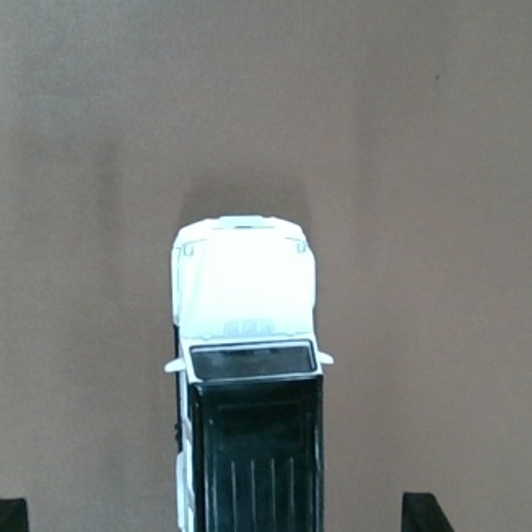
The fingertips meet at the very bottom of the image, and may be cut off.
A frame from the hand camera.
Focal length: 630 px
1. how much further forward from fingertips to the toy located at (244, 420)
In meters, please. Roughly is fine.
0.03
